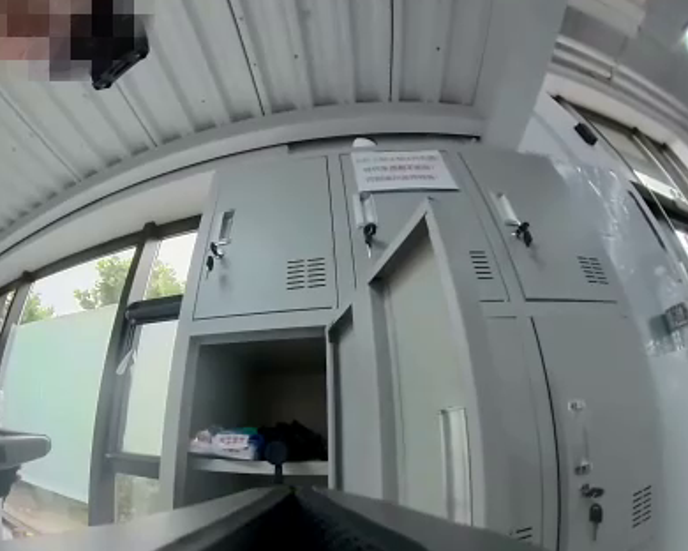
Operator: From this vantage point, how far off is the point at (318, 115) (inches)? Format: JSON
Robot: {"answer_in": 58.7}
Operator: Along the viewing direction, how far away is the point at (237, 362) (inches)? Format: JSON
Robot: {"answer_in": 21.1}
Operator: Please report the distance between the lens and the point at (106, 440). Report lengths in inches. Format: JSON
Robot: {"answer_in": 32.0}
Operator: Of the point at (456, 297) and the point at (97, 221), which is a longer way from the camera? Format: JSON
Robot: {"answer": "point at (97, 221)"}
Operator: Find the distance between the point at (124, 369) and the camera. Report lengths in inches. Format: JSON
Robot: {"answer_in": 40.4}
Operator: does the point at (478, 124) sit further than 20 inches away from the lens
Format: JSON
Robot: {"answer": true}
